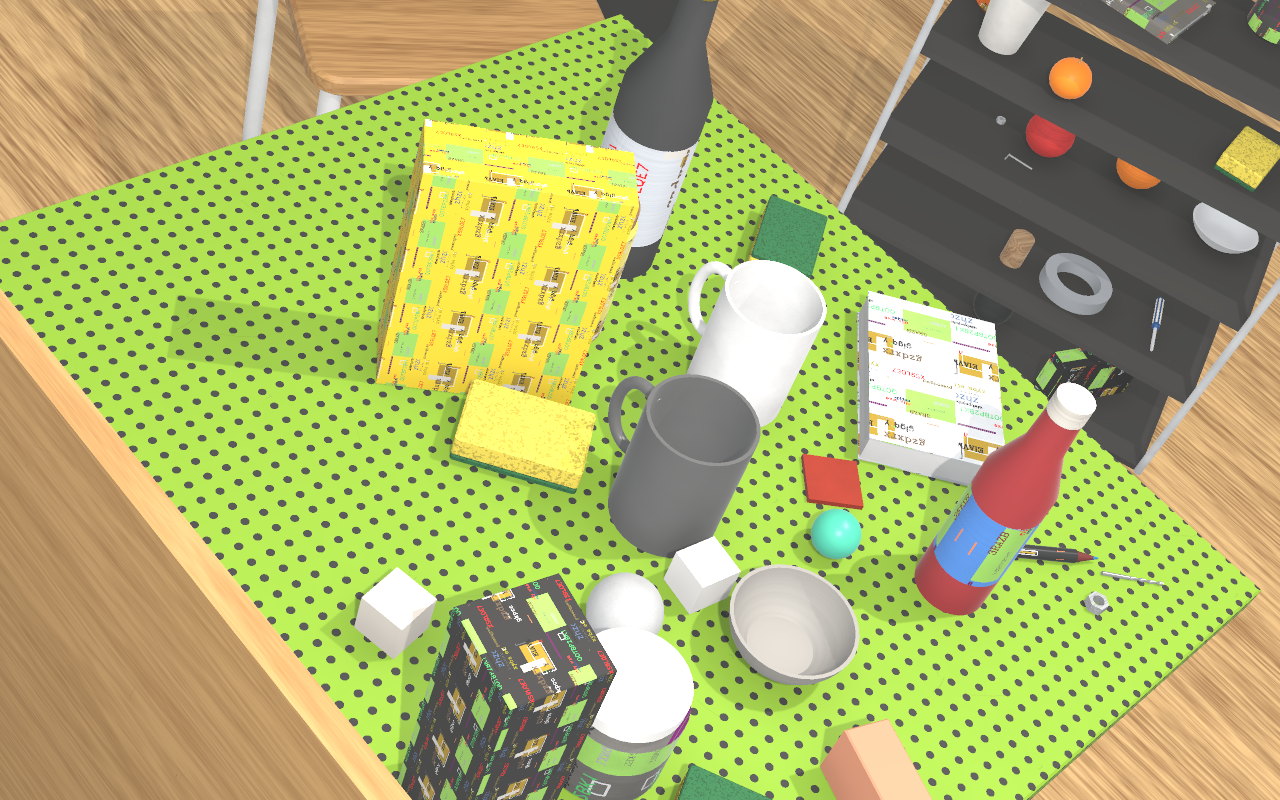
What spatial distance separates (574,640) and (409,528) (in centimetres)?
31.3

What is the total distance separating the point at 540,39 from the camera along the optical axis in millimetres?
2320

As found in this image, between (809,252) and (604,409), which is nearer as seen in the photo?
(604,409)

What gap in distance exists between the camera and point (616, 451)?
1372mm

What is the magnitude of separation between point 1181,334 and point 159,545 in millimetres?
2092

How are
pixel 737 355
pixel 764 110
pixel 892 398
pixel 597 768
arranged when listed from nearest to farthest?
pixel 597 768
pixel 737 355
pixel 892 398
pixel 764 110

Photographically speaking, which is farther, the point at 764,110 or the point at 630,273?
the point at 764,110

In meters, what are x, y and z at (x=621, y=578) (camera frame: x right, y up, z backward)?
(-0.013, -0.128, -1.223)

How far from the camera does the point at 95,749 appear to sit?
123.6 cm

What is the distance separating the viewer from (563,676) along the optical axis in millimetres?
971

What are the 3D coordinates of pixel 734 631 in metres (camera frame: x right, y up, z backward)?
(0.069, -0.168, -1.238)

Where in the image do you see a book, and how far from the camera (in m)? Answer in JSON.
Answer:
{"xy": [926, 389], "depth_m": 1.474}

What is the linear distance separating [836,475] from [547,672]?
0.500m

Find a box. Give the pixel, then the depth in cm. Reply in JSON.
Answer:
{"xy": [503, 261], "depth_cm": 126.0}

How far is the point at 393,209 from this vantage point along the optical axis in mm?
1488

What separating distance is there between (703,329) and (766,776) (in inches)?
15.98

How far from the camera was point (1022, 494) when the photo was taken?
4.094ft

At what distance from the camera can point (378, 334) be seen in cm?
138.3

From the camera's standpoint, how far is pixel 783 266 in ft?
4.583
